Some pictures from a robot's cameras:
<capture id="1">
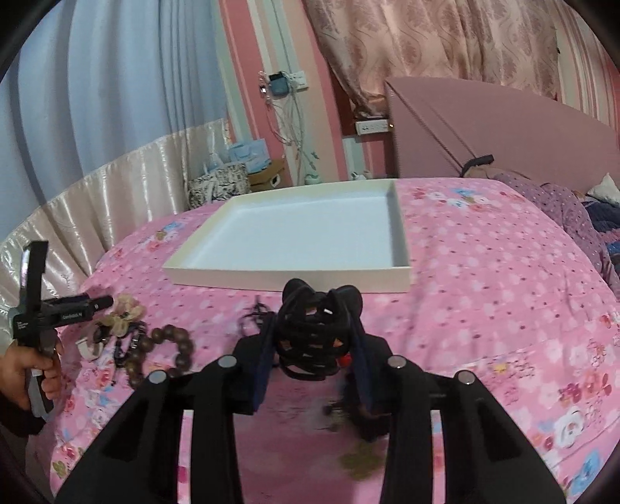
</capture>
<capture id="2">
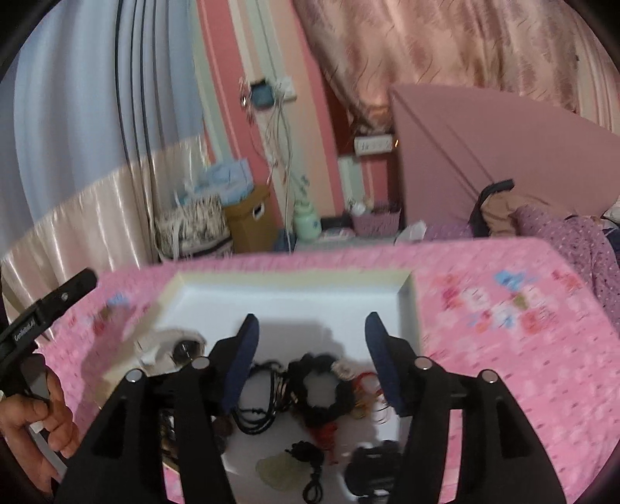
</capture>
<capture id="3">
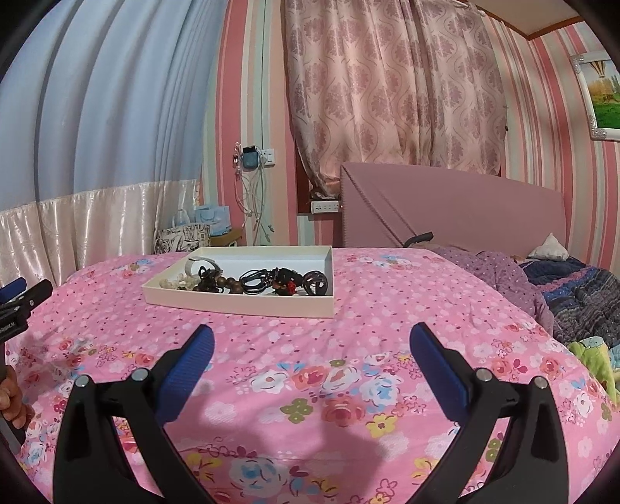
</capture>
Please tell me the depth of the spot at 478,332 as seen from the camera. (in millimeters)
Roughly 232 mm from the viewpoint.
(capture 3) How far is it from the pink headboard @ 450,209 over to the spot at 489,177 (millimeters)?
roughly 406 mm
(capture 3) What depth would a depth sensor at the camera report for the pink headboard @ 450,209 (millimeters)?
Looks like 1117 mm.
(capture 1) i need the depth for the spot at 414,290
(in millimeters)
Depth: 215 mm.
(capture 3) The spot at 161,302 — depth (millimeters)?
Looks like 330 mm.
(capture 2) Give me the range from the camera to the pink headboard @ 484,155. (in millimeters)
Around 638 mm.
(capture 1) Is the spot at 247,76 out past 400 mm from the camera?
Yes.
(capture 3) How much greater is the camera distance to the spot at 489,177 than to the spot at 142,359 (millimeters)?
About 891 mm further away.
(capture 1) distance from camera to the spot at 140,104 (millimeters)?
The camera is 488 mm from the spot at 140,104.
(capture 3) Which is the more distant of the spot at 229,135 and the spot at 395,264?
The spot at 229,135 lies farther out.
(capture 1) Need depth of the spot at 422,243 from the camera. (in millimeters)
265 mm.
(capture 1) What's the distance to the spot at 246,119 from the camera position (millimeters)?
Estimated at 1007 mm.
